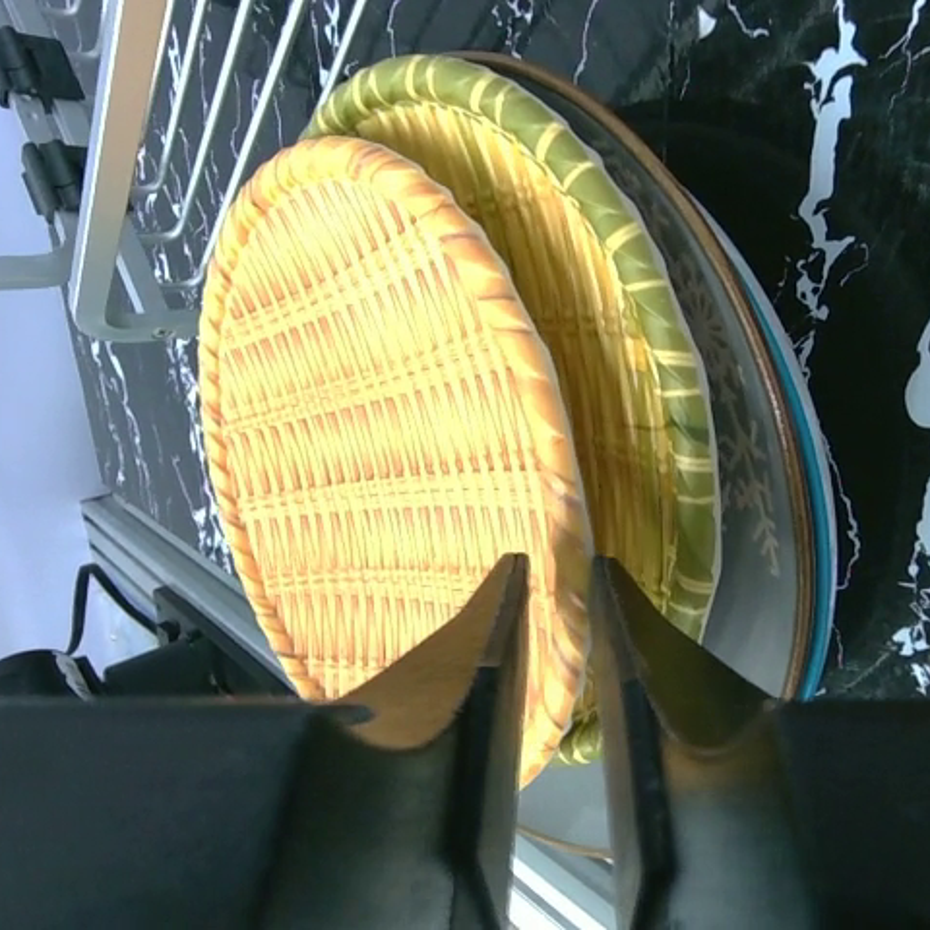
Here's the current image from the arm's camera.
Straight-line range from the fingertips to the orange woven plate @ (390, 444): 7.3 cm.
